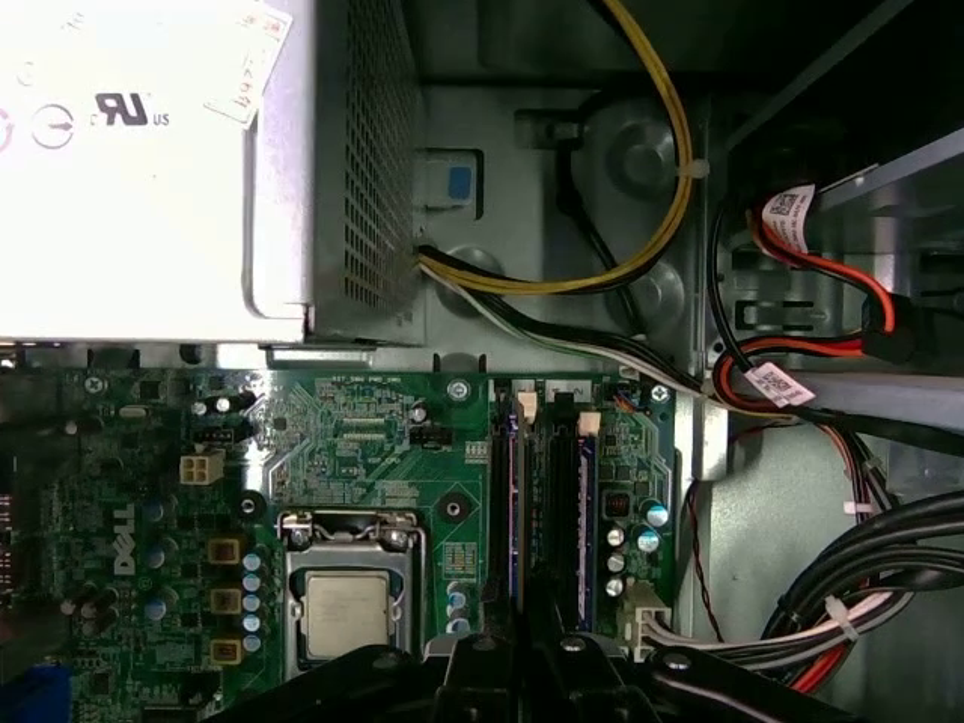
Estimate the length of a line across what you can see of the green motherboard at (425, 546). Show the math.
True size: about 24.2 cm
Opposite edges: (12, 546), (674, 546)
Size in the image = 674 - 12 = 662 px
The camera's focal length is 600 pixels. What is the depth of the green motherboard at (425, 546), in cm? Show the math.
Distance = focal length * true size / size in the image = 600 * 24.2 / 662 = 21.9 cm
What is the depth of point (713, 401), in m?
0.206
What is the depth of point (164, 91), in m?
0.073
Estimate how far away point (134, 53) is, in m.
0.073
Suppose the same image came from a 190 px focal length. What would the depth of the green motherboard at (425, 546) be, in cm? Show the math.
Distance = focal length * true size / size in the image = 190 * 24.2 / 662 = 6.9 cm
